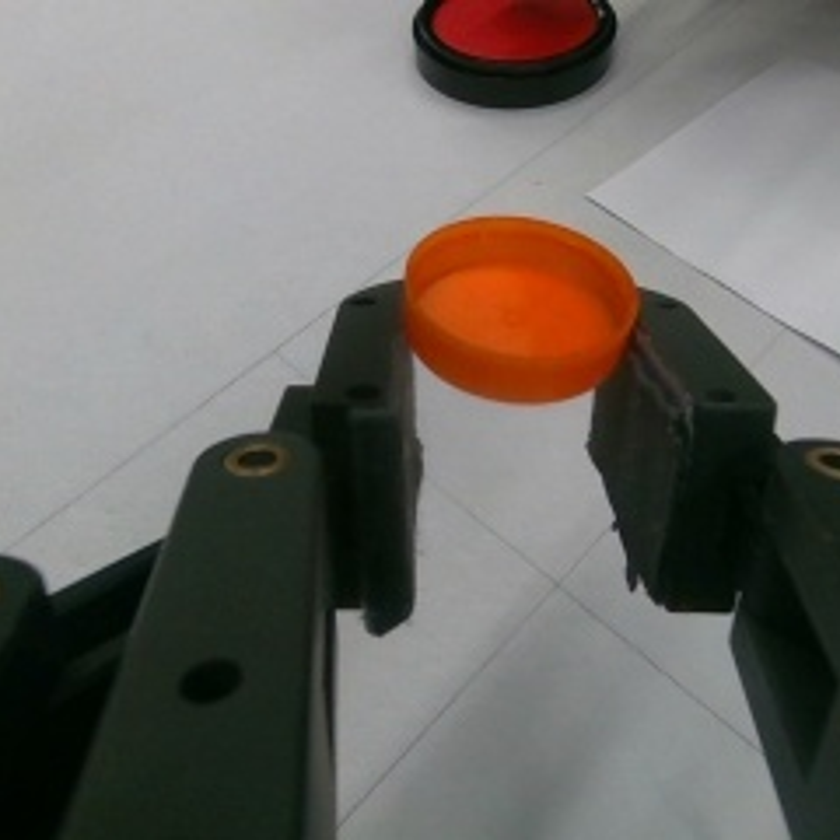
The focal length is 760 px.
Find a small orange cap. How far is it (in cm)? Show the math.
Pixel: (519, 292)
Opposite edges: (407, 309), (635, 309)
Size in the image = 635 - 407 = 228 px
Physical size ≈ 3.2 cm
Distance from the camera = focal length * physical size / size in the image = 760 * 3.2 / 228 = 10.7 cm
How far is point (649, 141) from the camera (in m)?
0.231
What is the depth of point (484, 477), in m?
0.166
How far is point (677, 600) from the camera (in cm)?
9.1
